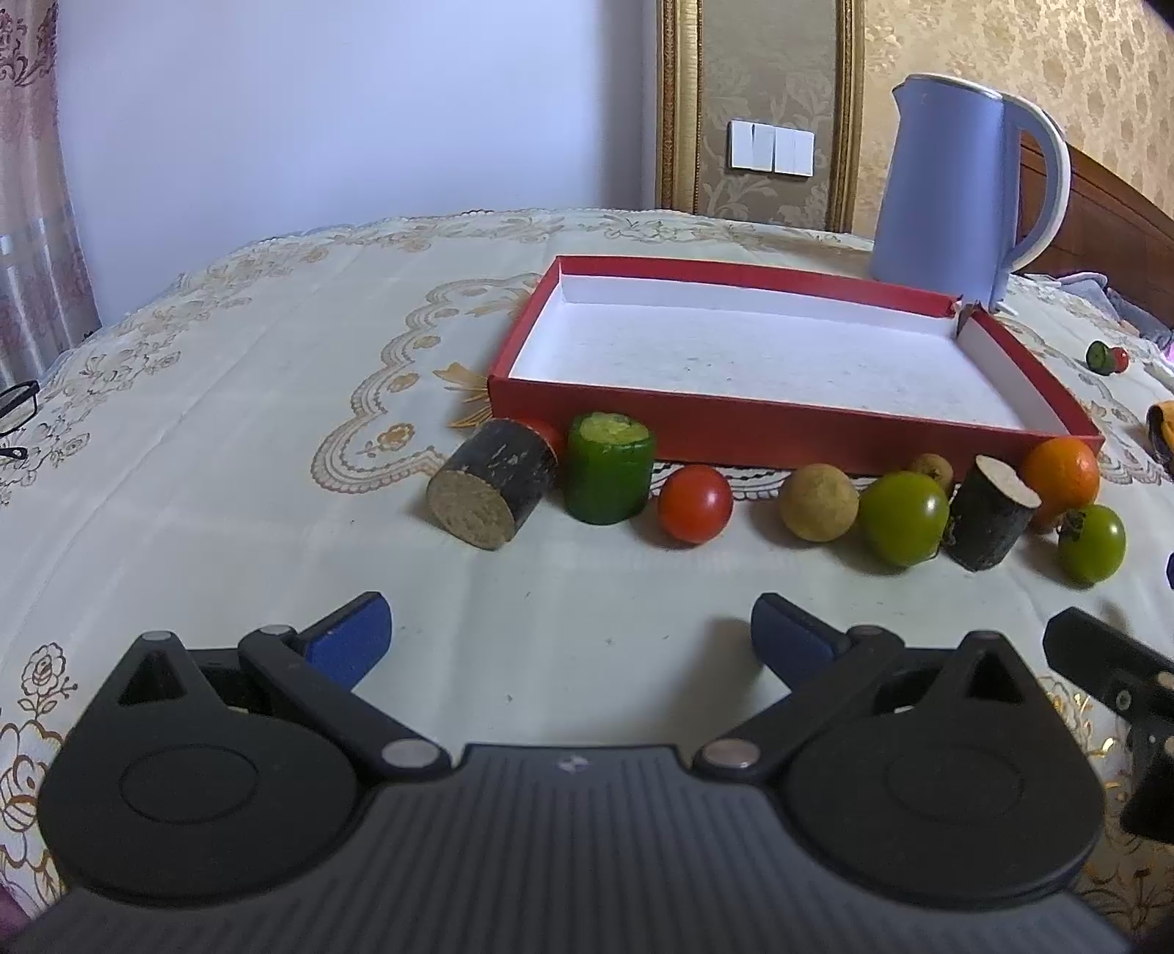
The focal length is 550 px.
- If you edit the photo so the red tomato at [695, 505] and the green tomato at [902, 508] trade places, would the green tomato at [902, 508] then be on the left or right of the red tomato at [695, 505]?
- Left
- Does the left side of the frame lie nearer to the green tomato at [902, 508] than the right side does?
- No
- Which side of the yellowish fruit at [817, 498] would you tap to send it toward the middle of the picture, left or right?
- Right
